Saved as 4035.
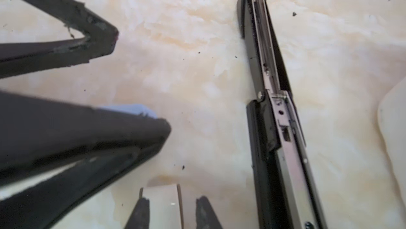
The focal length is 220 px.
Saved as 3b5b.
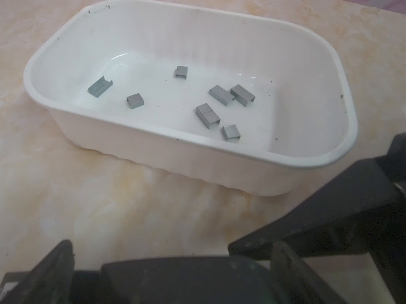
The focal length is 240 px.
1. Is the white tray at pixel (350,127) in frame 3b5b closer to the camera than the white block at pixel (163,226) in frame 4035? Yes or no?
No
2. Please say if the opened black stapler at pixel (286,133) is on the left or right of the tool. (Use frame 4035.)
Right
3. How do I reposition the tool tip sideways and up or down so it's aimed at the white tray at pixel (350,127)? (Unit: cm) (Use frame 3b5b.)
Right: 11.7 centimetres and up: 1.5 centimetres
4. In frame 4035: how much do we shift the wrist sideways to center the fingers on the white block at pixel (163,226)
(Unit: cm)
Left: 0.3 centimetres
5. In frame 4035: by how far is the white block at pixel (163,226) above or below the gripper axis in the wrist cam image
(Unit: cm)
Down: 2.9 centimetres
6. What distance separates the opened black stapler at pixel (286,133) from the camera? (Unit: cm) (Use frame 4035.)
Roughly 15.3 centimetres
